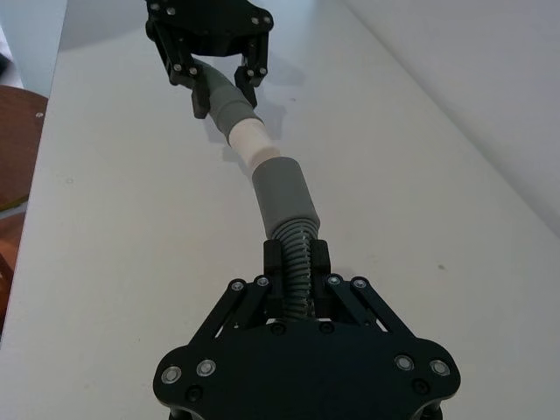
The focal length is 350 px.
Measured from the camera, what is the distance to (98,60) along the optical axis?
41.8 cm

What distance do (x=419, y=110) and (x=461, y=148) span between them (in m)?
0.073

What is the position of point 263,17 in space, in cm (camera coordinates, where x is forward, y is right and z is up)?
(25.8, -1.4, 14.6)

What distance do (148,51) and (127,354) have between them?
380mm

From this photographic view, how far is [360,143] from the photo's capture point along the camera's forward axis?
374 millimetres

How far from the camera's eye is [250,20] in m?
0.254

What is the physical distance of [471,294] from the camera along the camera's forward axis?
0.277 m

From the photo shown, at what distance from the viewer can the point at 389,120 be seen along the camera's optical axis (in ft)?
1.333

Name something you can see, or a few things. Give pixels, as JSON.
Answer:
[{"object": "hollow cuff", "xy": [284, 197]}]

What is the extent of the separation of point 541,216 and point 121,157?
44.7 centimetres

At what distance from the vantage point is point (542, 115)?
0.368m

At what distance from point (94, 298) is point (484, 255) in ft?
1.039

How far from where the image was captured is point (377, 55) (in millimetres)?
508

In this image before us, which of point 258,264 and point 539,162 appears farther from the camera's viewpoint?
point 539,162

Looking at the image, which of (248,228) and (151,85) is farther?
(151,85)

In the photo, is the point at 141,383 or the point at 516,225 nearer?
the point at 141,383

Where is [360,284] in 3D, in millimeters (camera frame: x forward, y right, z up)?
(148, 34, -32)

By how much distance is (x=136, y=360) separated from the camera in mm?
216
